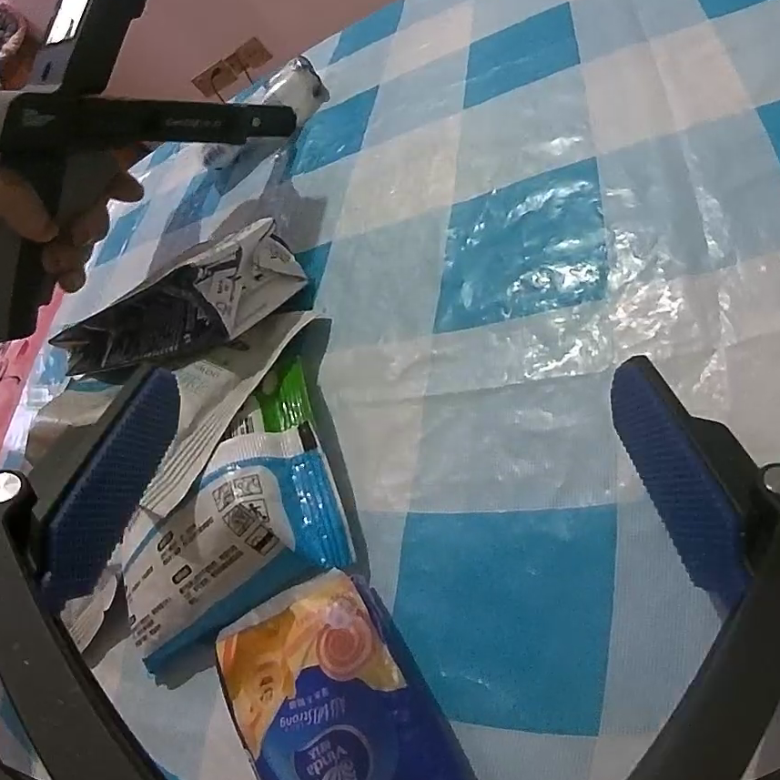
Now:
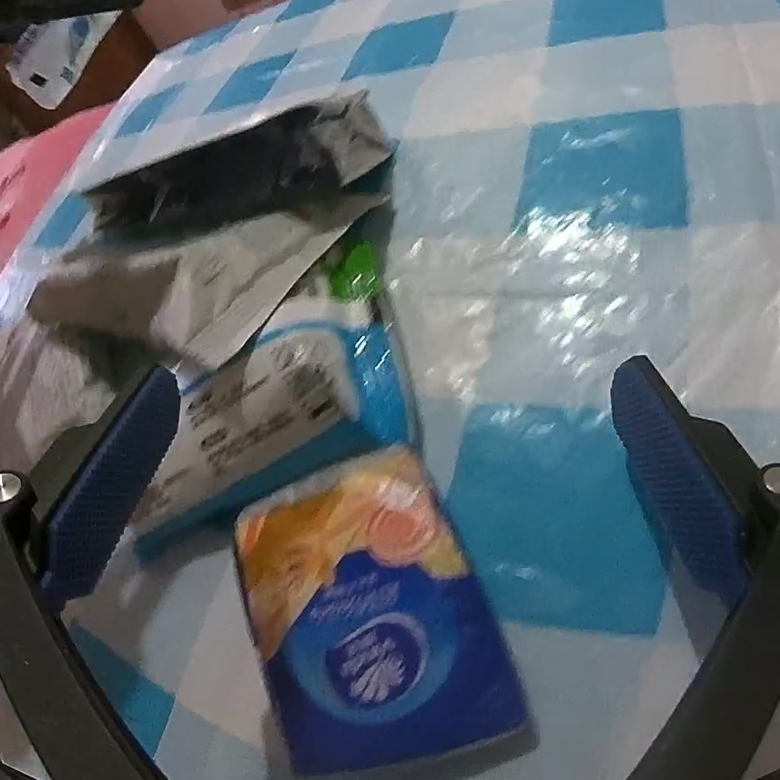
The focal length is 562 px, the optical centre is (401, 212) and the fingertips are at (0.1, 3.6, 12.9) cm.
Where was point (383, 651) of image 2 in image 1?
[338, 755]
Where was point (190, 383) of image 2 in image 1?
[155, 525]
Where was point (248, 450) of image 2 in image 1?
[211, 582]
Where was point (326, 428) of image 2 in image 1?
[270, 558]
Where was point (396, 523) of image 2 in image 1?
[339, 641]
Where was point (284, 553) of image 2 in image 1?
[255, 669]
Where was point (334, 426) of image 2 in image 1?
[277, 556]
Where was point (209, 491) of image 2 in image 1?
[189, 618]
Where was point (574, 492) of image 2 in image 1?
[510, 593]
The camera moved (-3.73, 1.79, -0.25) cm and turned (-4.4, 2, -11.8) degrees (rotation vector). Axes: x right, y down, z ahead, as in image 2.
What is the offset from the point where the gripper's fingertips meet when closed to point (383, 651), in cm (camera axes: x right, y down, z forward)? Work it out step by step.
Same point in image 1: (338, 755)
Lens distortion: too large to triangulate
Depth by eye: about 9.2 cm
Right of the camera: about -0.4 cm
Down from the camera: about 9.3 cm
Offset = (right, down, depth) - fingertips = (-0.4, 9.3, 9.2) - (0.1, 3.6, 12.9) = (-0.5, 5.7, -3.7) cm
If I closed now, would that point be between the fingertips? no
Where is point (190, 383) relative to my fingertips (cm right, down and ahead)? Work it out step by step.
Same point in image 1: (155, 525)
Lens distortion: too large to triangulate
Depth by eye: about 14.8 cm
Right of the camera: about -6.0 cm
Down from the camera: about 4.9 cm
Offset = (right, down, depth) - fingertips = (-6.0, 4.9, 14.8) - (0.1, 3.6, 12.9) = (-6.1, 1.3, 1.9) cm
If I closed now, would that point be between the fingertips? no
